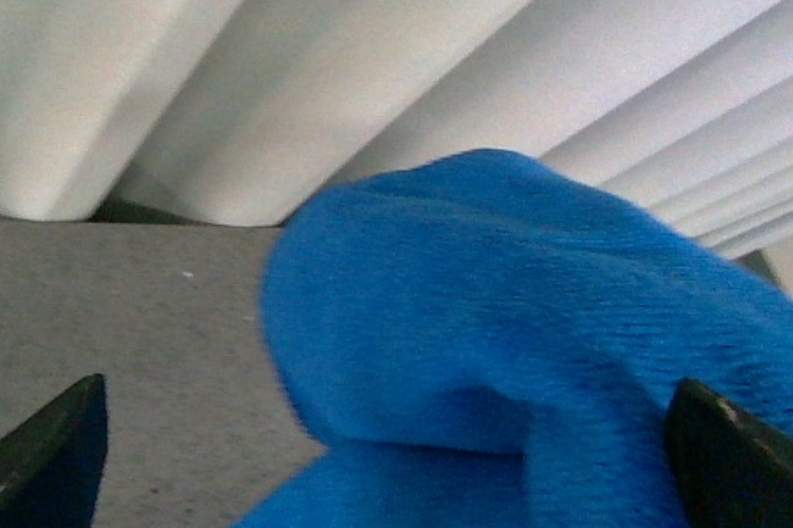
| wrist image vertical delta from the gripper axis to the blue towel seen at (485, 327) | up 0.3 cm |
| remaining stroke from the jaw tips to the blue towel | 1.5 cm |
| L/R of the blue towel w.r.t. gripper | right |
